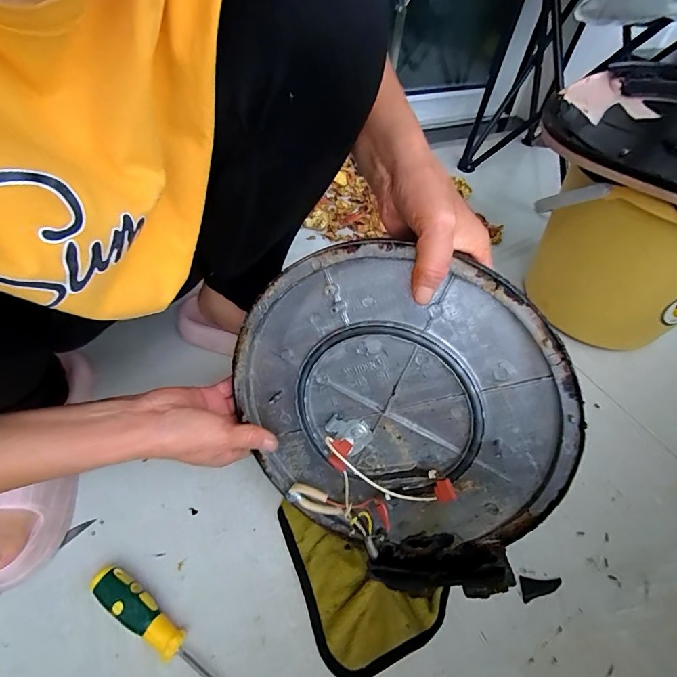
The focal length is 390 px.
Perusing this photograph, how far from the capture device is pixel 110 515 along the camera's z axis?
1.354 feet

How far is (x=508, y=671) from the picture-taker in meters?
0.357

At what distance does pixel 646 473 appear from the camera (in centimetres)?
50.1

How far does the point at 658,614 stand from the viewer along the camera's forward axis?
15.92 inches

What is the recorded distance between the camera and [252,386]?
14.58 inches

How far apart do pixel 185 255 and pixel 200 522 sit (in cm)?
29.3

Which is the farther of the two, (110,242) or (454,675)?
(454,675)

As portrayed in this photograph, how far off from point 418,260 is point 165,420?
8.79 inches

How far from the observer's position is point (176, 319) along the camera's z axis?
0.577 metres

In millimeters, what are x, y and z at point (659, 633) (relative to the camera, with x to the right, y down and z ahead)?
(325, 299, 395)

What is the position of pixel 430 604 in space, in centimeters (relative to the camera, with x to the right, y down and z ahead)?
(8.8, 25.5, 37.3)

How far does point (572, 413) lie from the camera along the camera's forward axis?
0.267m

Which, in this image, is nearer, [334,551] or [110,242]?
[110,242]

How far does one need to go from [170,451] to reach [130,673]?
0.211 m

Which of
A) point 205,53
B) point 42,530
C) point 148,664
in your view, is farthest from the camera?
point 42,530

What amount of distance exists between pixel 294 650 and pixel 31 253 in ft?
1.251

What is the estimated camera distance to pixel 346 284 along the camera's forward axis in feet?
1.006

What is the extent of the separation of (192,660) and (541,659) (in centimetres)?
31.9

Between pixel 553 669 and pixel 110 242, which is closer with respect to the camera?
pixel 110 242

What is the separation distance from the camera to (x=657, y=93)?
1.848 feet

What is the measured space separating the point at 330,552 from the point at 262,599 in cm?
7.7

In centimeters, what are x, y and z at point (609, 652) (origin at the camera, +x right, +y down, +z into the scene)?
(26.2, 30.3, 37.6)

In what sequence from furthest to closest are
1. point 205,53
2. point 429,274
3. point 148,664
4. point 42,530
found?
point 42,530 > point 148,664 > point 429,274 > point 205,53
